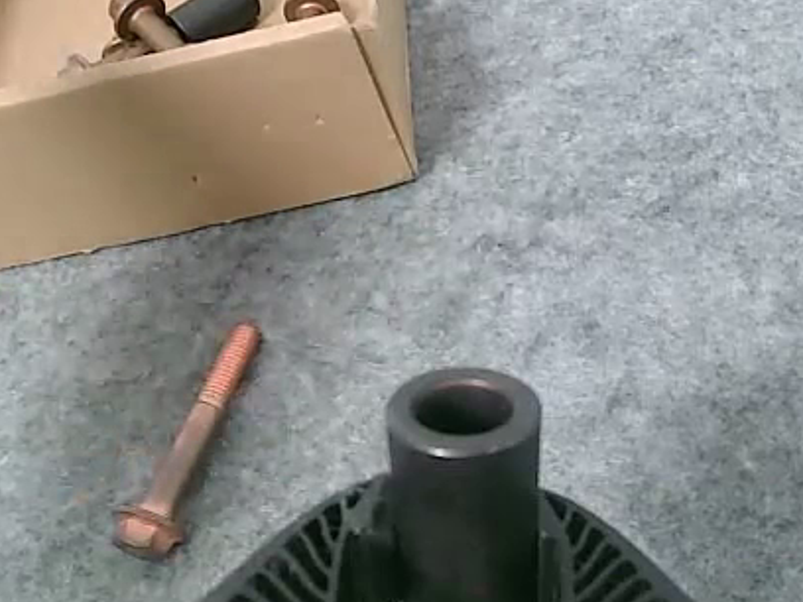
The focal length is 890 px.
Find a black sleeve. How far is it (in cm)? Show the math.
Pixel: (463, 510)
Opposite edges: (388, 516), (538, 516)
Span in pixels = 538 - 388 = 150 px
Real span ≈ 2.0 cm
Depth = focal length · real span / span in pixels = 890 · 2.0 / 150 = 11.9 cm
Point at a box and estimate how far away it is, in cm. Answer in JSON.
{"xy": [166, 126], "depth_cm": 26.3}
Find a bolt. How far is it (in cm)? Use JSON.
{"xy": [187, 447], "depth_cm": 25.7}
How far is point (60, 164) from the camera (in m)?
0.272
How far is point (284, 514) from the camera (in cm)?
24.9
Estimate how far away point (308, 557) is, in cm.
11.1
